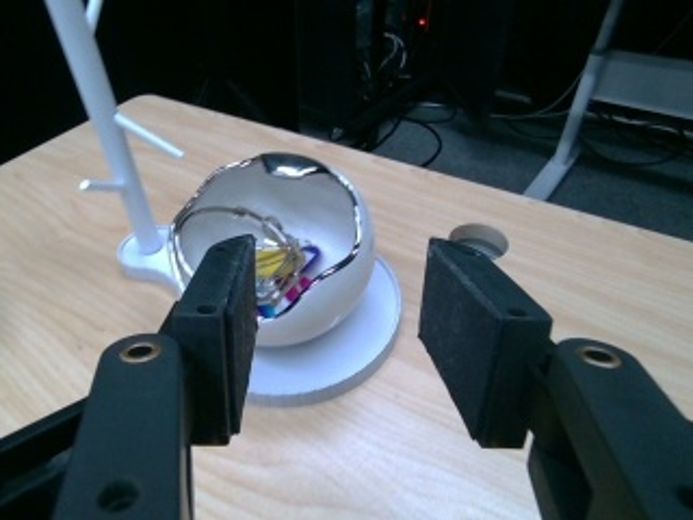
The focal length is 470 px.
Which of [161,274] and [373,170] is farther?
[373,170]

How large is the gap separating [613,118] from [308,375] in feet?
6.43

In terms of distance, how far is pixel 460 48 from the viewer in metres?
1.72

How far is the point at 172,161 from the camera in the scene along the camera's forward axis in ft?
1.77

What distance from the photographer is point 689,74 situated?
1342mm

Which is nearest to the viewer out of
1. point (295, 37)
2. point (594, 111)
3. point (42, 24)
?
point (42, 24)

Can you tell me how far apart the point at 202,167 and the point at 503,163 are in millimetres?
1389

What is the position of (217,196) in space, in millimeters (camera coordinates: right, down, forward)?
(-94, -46, 334)

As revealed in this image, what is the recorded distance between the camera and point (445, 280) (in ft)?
0.32

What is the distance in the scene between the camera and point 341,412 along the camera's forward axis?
304mm

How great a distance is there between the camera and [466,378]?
0.288 ft

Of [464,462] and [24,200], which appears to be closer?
[464,462]

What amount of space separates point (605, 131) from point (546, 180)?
0.49 meters

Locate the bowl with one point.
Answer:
(289, 185)

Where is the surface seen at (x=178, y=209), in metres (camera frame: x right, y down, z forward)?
(-0.174, -0.053, 0.473)

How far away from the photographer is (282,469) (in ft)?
0.91

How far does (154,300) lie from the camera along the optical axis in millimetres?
378

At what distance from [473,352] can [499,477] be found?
8.91 inches
